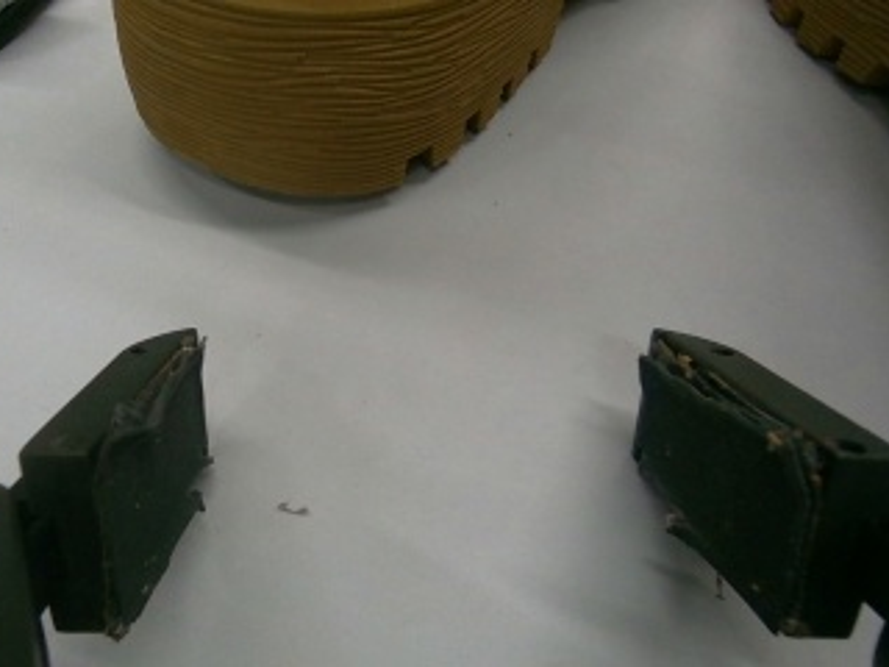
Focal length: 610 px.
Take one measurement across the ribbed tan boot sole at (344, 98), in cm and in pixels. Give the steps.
True size ~ 8.9 cm
Opposite edges: (134, 98), (504, 98)
Size in pixels = 504 - 134 = 370 px
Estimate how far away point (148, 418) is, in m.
0.07
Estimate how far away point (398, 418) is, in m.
0.11
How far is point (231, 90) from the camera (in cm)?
11.8
